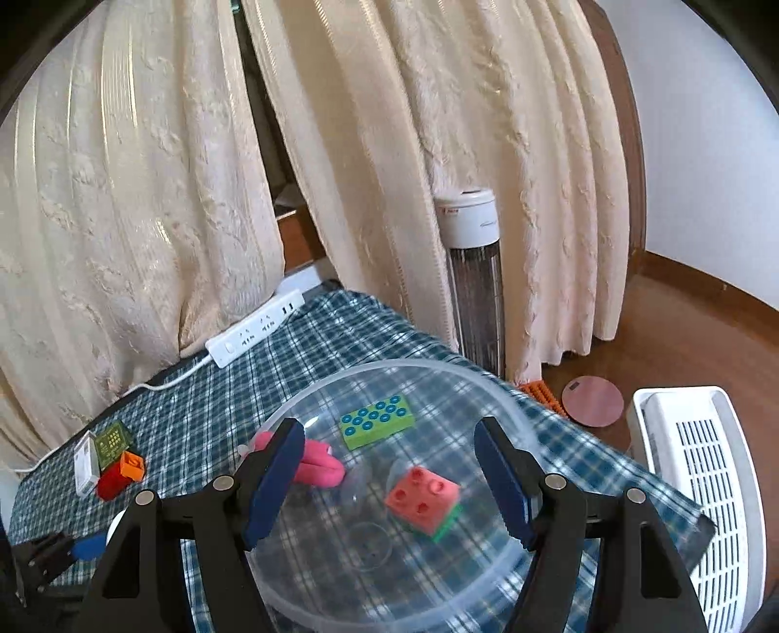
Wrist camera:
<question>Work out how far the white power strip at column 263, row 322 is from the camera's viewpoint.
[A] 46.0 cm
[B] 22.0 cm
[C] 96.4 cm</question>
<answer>[A] 46.0 cm</answer>
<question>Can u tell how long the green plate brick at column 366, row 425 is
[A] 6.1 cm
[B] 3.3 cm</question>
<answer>[A] 6.1 cm</answer>
